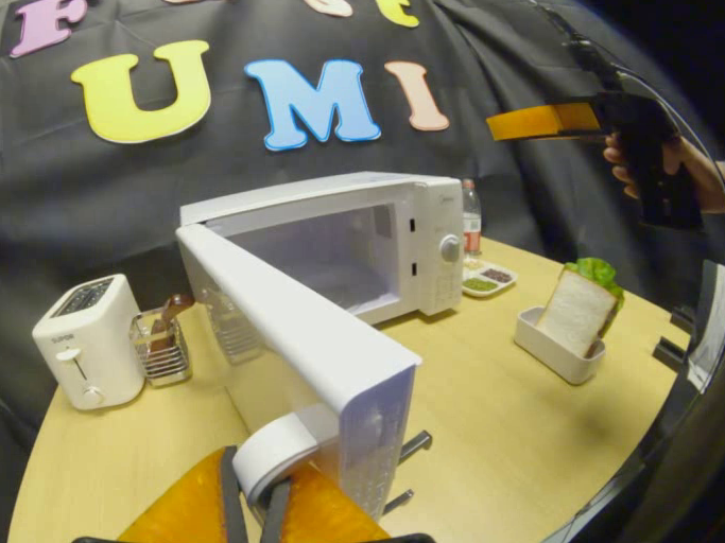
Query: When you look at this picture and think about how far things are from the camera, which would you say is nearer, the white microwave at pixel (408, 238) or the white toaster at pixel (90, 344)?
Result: The white toaster
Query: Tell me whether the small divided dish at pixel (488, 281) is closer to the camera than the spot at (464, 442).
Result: No
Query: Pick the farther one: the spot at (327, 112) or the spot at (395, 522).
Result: The spot at (327, 112)
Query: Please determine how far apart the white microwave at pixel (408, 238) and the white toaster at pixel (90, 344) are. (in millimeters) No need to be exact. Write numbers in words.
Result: Five hundred forty-two millimetres
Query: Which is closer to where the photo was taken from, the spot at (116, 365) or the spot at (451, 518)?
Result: The spot at (451, 518)
